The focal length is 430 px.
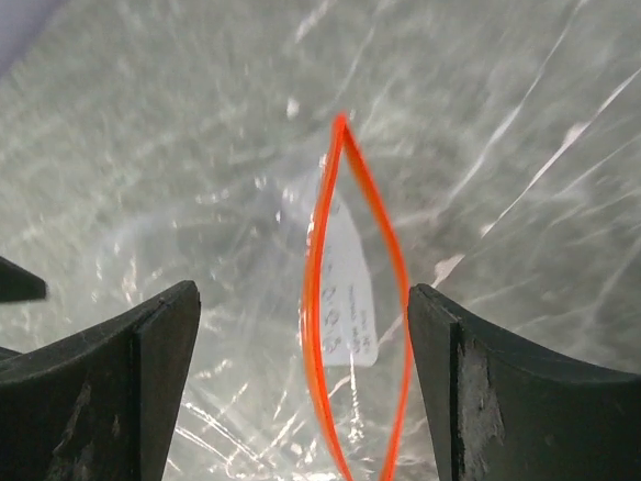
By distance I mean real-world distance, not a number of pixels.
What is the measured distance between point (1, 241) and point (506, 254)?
47.6 centimetres

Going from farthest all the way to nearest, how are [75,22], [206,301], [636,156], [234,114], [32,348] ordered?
[75,22]
[32,348]
[234,114]
[206,301]
[636,156]

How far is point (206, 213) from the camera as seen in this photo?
0.363 meters

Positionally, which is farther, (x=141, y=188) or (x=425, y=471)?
(x=141, y=188)

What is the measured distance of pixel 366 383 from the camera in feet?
0.970

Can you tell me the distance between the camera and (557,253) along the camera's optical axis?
0.895ft

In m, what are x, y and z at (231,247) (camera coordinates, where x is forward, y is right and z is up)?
(0.349, -0.072, -0.006)

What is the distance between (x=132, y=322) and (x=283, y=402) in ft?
0.756

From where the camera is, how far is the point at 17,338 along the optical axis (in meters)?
0.407

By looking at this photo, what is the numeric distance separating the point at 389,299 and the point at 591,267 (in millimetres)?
127

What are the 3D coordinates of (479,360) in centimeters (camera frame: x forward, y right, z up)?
(8.5, 3.1, -2.4)

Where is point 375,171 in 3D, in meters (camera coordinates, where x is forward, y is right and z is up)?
(0.322, 0.041, 0.051)

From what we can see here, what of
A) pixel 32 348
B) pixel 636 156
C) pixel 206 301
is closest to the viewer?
pixel 636 156

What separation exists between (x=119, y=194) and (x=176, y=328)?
316 millimetres

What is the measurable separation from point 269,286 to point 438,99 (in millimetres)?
188

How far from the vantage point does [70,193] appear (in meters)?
0.418

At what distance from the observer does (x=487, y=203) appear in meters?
0.292

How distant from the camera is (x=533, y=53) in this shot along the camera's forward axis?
30.0 centimetres

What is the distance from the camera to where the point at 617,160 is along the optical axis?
0.889ft

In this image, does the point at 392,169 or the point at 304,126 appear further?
the point at 304,126

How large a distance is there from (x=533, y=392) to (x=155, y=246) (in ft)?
1.169

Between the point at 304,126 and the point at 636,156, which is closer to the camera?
the point at 636,156

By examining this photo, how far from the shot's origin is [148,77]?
0.413 metres
